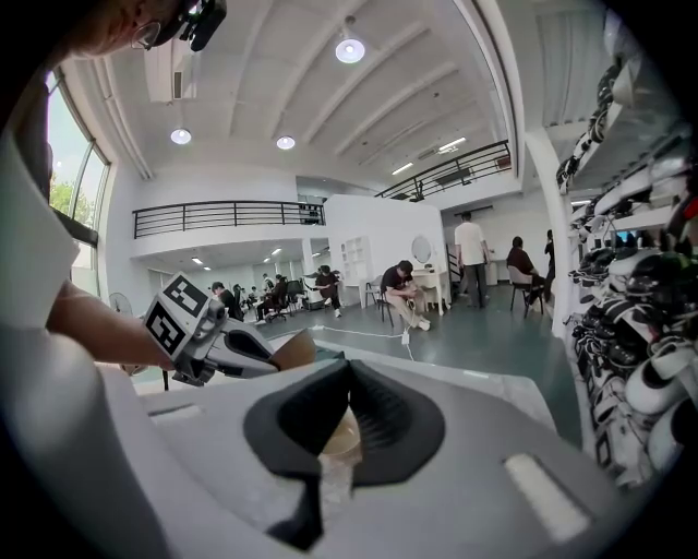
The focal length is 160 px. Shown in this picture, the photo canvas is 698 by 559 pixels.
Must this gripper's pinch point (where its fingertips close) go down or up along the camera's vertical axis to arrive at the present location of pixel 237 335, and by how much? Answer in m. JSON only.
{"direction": "down", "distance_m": 0.035}

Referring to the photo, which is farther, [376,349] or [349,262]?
[349,262]

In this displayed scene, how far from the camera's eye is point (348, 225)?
503.0 centimetres

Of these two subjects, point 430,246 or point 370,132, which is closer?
point 430,246

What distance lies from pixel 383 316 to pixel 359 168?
735.8cm

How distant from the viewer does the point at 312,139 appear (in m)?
5.43

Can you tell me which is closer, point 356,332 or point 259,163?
point 356,332

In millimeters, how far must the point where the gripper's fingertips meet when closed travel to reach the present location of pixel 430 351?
2144

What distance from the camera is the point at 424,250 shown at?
3364 mm

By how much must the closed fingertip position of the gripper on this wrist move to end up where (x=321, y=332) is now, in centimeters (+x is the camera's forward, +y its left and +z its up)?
(297.3, 52.6, -98.0)

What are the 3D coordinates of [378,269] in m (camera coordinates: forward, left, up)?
(4.379, -0.815, 0.269)

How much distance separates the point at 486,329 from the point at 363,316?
95.90 inches

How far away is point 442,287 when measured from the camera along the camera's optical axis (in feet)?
9.86

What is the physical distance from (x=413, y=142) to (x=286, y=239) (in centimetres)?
688.4

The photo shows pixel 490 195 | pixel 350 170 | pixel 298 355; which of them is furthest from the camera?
pixel 350 170

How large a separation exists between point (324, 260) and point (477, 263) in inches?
259.69

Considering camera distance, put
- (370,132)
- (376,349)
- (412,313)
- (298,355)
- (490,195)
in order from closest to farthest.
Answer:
(298,355), (376,349), (412,313), (490,195), (370,132)

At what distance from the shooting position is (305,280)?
5080 millimetres

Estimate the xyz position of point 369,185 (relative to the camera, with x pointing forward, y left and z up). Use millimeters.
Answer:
(7565, -1024, 4715)

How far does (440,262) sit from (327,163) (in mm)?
6361

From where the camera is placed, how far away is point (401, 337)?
90.25 inches

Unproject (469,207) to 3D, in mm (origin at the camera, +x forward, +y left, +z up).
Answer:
(4251, -3787, 2232)

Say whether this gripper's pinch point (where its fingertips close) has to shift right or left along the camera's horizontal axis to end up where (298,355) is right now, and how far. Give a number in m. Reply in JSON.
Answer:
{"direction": "left", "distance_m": 0.071}

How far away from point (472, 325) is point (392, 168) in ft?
28.51

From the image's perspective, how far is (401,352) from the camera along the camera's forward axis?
191.8 cm

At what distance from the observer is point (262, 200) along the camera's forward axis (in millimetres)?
5006

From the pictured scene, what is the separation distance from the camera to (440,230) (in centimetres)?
304.2
